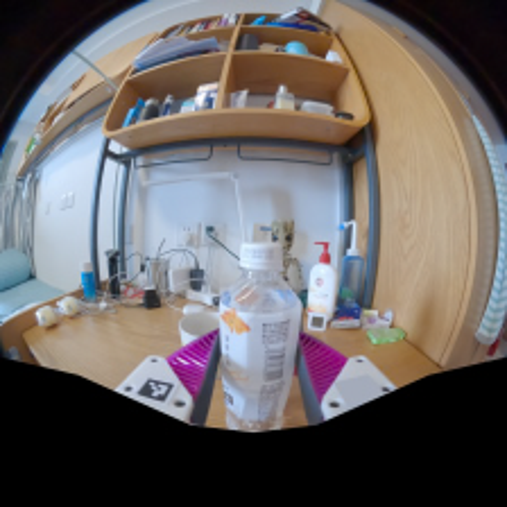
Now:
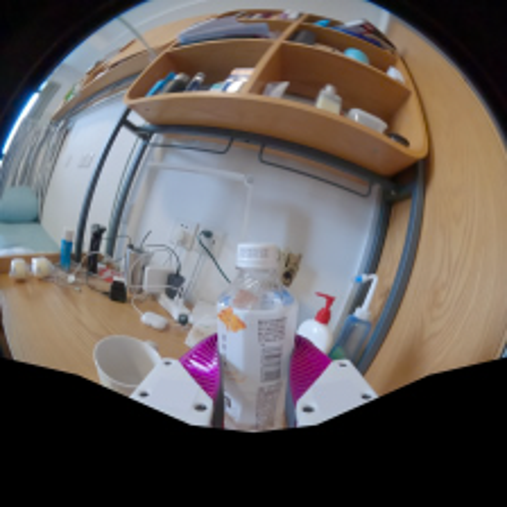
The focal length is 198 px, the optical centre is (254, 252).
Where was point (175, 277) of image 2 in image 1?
[196, 271]
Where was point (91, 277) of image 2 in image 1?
[120, 298]
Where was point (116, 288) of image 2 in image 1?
[149, 297]
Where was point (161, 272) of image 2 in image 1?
[183, 271]
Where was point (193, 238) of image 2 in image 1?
[198, 236]
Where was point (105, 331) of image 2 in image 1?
[159, 331]
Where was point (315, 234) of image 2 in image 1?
[297, 204]
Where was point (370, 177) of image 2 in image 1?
[328, 149]
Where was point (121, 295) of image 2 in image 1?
[155, 301]
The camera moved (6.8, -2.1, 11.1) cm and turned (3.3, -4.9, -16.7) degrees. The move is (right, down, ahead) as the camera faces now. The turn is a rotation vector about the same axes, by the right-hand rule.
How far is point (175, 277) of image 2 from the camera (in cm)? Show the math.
Match in image 1: (196, 271)
Lens distortion: too large to triangulate
Depth ~ 49.2 cm
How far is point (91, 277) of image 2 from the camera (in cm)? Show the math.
Match in image 1: (120, 298)
Lens distortion: too large to triangulate
Depth ~ 42.7 cm
